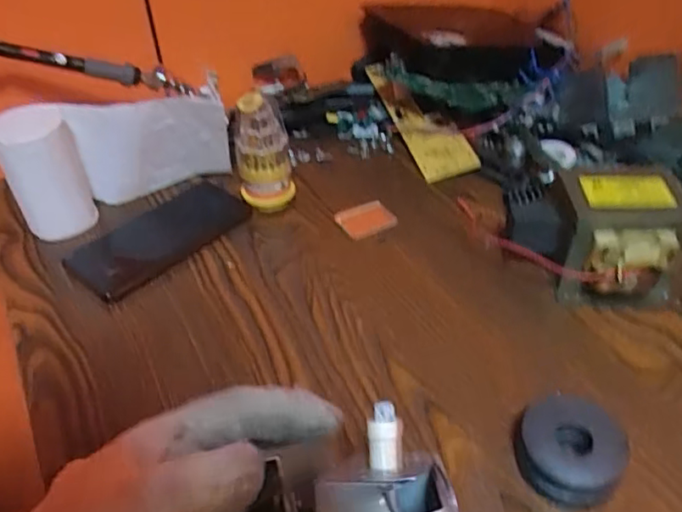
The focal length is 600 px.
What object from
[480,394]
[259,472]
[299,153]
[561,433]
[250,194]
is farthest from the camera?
[299,153]

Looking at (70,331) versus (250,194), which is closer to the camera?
(70,331)

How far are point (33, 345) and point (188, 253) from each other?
0.14 meters

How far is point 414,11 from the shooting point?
2.162 feet

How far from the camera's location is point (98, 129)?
1.844 feet

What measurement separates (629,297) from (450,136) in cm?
24.4

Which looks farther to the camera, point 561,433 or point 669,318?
point 669,318

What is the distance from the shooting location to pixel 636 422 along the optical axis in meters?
0.39

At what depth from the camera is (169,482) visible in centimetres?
22.4

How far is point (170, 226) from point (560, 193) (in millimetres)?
349

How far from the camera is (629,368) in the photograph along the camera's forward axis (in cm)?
42.7

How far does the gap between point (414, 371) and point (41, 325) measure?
302mm

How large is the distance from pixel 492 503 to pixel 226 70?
1.802 ft

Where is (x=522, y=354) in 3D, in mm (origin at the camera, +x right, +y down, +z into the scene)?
(133, 72, 439)

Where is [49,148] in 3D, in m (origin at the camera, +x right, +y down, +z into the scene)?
(-0.251, -0.092, 0.515)

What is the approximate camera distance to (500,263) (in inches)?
20.09

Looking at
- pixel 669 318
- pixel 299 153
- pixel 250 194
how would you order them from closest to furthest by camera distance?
pixel 669 318 < pixel 250 194 < pixel 299 153

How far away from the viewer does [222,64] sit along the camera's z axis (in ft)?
2.25

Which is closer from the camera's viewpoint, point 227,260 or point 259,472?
point 259,472

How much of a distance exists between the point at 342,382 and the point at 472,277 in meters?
0.15

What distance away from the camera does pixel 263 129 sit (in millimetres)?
528

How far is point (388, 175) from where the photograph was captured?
61.4 centimetres

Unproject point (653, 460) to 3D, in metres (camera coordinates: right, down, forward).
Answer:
(0.194, 0.127, 0.372)
